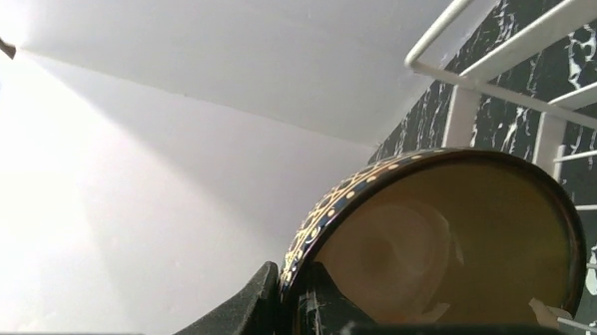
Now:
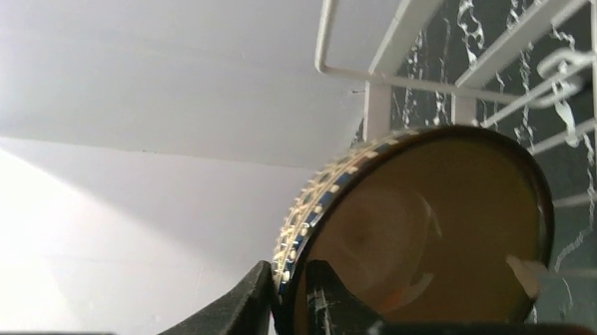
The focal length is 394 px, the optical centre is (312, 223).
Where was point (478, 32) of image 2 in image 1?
[589, 42]
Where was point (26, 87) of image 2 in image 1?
[79, 11]
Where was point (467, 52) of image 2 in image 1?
[570, 62]
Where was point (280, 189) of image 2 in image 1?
[315, 157]
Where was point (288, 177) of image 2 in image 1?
[325, 146]
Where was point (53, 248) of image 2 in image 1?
[85, 179]
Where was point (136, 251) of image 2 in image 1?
[164, 195]
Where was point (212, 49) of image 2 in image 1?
[277, 3]
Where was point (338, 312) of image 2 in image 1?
on the gripper
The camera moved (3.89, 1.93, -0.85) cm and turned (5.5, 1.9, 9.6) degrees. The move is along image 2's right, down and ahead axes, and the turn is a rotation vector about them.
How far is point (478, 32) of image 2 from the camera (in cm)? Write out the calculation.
In image 1: (589, 42)
Lens distortion: small
Without the rotation = (589, 42) rotated by (-5.5, -1.9, -9.6) degrees = (530, 50)
Shift in x = 530 − 478 = 52 px
Pixels from centre = 530 − 312 = 218 px
Depth = (focal length × move right − pixels from centre × move ahead) / shift = (394 × 3.89 − 218 × (-0.85)) / 52 = (1532.66 − (-185.3)) / 52 = 1717.96 / 52 = 33.0 cm
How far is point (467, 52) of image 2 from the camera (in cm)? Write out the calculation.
In image 1: (570, 62)
Lens distortion: small
Without the rotation = (570, 62) rotated by (-5.5, -1.9, -9.6) degrees = (517, 70)
Shift in x = 517 − 467 = 50 px
Pixels from centre = 517 − 312 = 205 px
Depth = (focal length × move right − pixels from centre × move ahead) / shift = (394 × 3.89 − 205 × (-0.85)) / 50 = (1532.66 − (-174.25)) / 50 = 1706.91 / 50 = 34.1 cm
